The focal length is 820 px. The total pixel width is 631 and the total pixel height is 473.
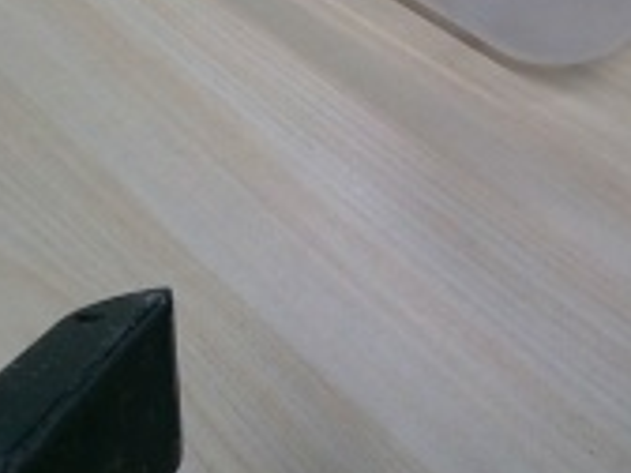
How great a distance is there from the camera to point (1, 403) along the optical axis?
7.3cm

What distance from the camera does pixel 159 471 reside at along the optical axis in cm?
9.1

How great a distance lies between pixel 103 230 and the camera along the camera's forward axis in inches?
7.42

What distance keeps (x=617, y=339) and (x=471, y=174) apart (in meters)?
0.051

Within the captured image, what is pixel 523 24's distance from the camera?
181 millimetres

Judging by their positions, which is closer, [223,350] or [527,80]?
[223,350]

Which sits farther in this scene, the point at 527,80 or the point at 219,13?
the point at 219,13

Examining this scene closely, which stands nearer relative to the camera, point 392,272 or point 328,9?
point 392,272

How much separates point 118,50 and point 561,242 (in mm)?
126

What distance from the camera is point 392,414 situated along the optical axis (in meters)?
0.153

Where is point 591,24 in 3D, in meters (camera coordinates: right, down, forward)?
(0.061, -0.047, 0.175)

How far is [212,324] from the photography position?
17.1cm

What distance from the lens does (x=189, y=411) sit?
16.0 cm

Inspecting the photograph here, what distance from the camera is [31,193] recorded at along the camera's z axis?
0.650 feet

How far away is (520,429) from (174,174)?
0.098m

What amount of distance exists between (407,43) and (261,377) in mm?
97

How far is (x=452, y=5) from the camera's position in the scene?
0.196 m

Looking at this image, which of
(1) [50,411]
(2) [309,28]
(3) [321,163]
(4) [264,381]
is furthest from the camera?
(2) [309,28]

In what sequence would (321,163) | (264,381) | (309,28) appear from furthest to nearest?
(309,28), (321,163), (264,381)

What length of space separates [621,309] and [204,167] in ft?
0.325

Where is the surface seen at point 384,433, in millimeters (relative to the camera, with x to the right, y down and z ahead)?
(13, 37, 151)

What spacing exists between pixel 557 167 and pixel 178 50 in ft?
0.337

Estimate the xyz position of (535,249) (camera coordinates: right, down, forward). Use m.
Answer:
(0.047, 0.003, 0.169)
